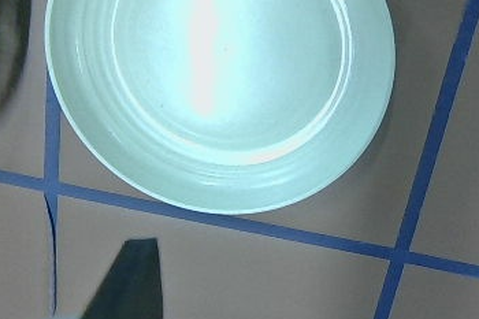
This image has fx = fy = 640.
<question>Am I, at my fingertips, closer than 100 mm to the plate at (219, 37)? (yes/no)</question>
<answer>No</answer>
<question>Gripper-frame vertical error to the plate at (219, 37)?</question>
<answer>Up 27 mm</answer>
